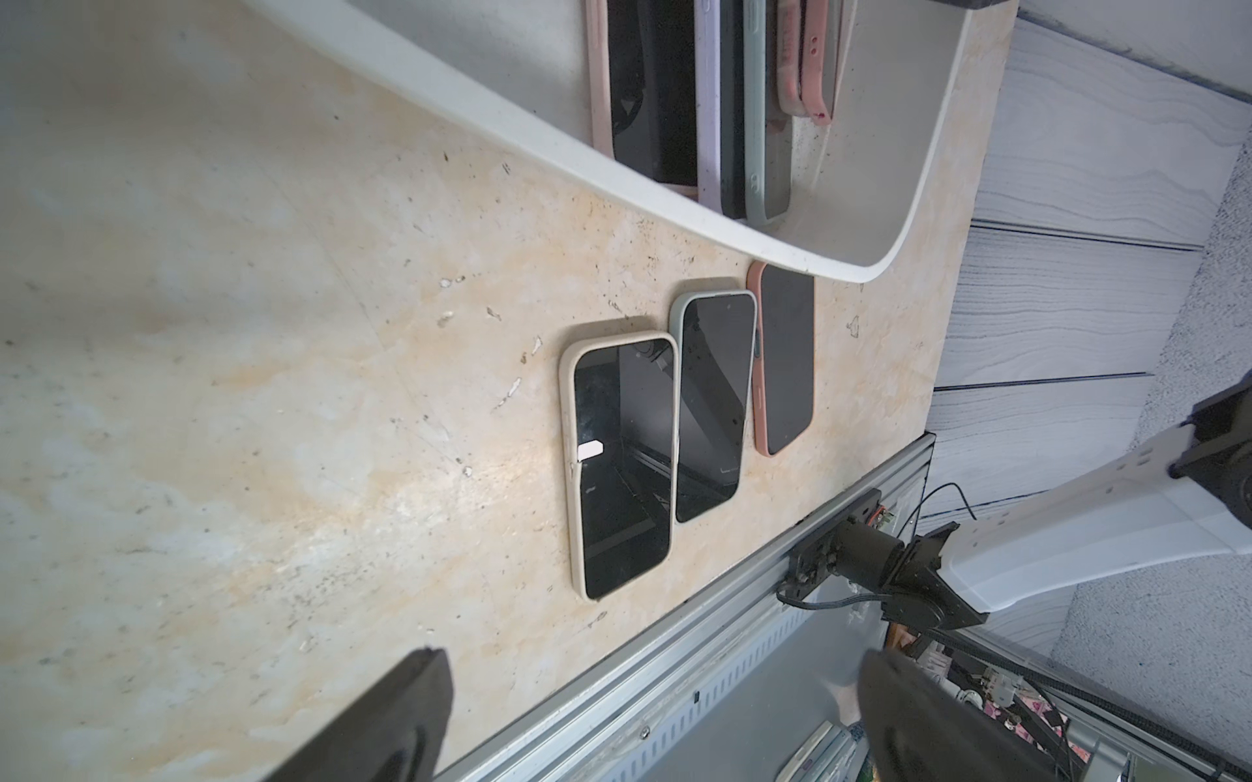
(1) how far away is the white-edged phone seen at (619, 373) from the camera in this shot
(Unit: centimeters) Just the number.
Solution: 23.6
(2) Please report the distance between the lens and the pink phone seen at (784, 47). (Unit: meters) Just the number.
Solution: 0.220
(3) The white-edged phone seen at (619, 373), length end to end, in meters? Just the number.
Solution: 0.146
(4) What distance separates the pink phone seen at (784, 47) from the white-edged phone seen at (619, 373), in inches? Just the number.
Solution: 6.9
